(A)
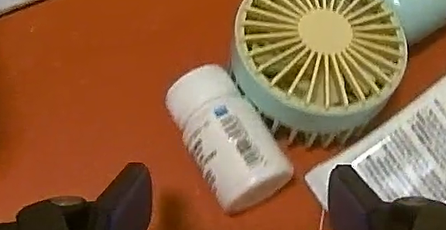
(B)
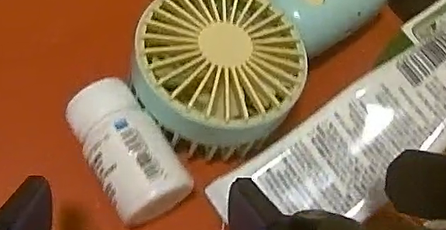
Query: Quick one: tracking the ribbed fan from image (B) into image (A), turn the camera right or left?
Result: Right
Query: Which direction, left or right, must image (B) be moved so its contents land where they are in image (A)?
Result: Right
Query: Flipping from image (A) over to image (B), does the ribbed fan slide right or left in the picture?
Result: Left
